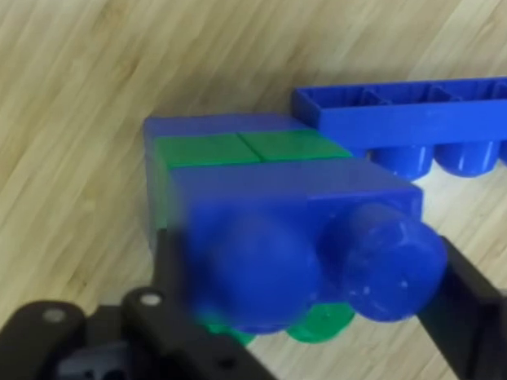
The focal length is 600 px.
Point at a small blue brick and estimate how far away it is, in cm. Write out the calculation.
Location: (306, 232)
Edges: (185, 253), (437, 235)
Apparent size = sqrt((437 - 185)**2 + (253 - 235)**2) = 253 px
Actual size ~ 6.1 cm
Distance = focal length * actual size / apparent size = 600 * 6.1 / 253 = 14.5 cm
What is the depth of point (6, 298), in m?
0.275
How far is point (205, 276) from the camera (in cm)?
14.6
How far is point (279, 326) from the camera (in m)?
0.144
